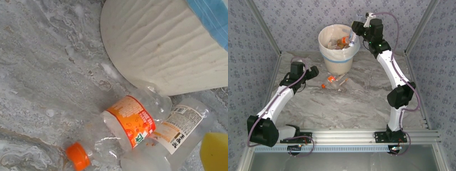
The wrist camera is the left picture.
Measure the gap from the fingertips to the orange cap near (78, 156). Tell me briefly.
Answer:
17.7 centimeters from the fingertips.
